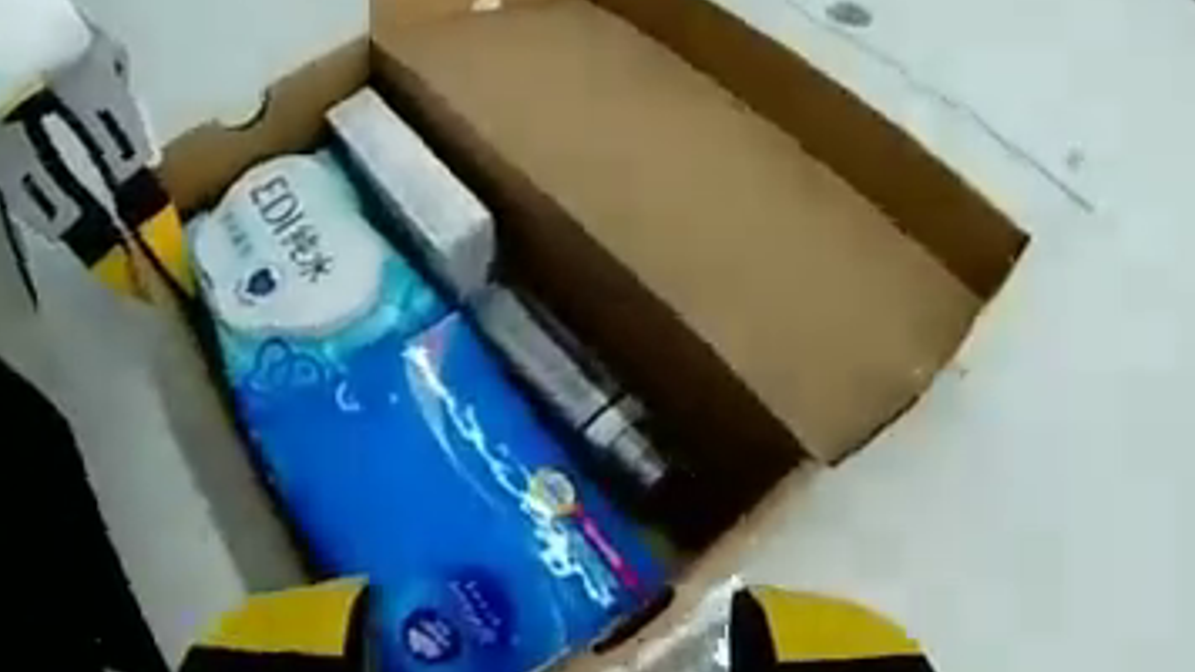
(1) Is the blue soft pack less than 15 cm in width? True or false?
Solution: True.
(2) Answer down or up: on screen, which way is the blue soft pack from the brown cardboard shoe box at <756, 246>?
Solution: Down.
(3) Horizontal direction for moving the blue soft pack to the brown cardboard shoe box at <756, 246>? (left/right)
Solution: Right.
